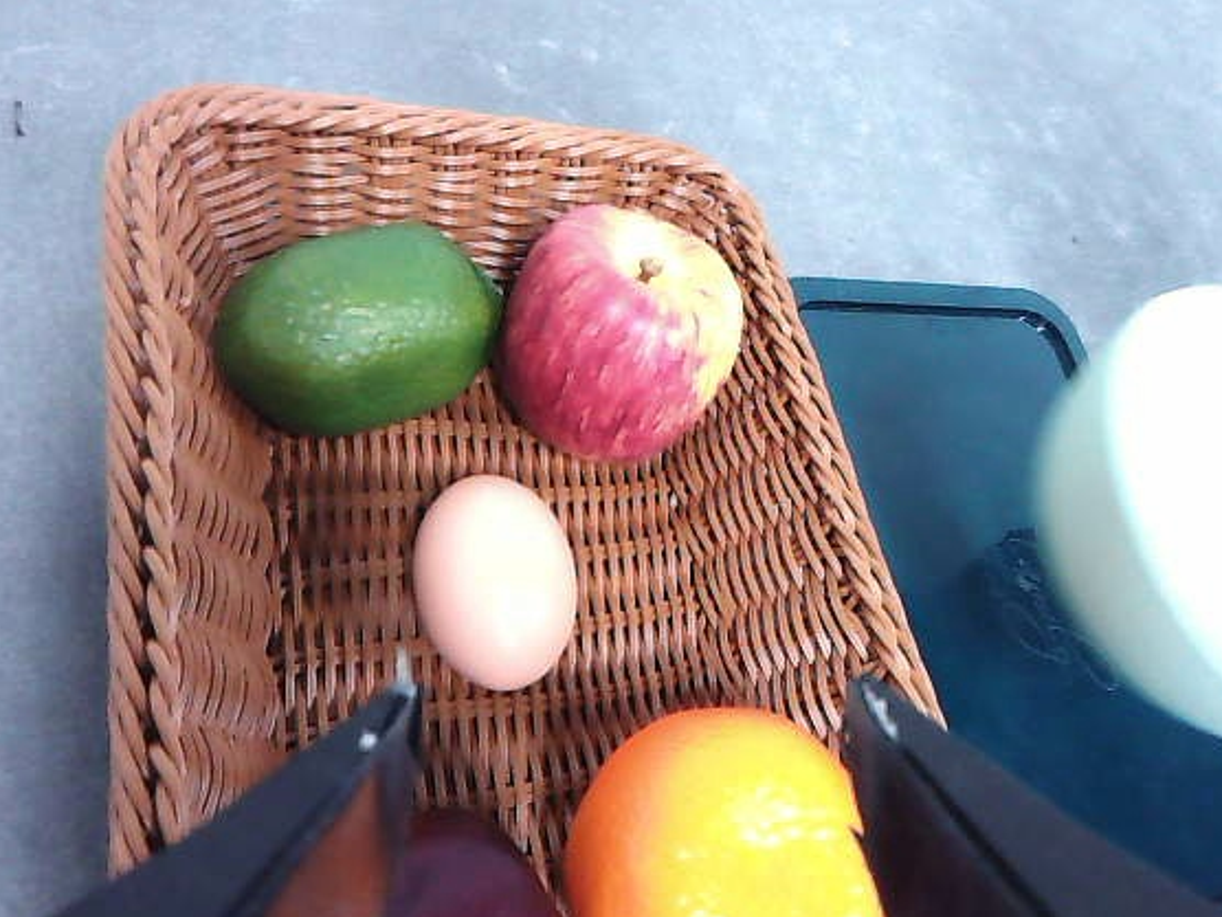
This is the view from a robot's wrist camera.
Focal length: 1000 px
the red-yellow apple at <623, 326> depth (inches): 10.8
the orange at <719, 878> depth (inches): 8.7
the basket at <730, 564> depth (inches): 12.4
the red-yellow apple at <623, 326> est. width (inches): 2.6
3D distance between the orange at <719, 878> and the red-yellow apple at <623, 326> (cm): 14.2
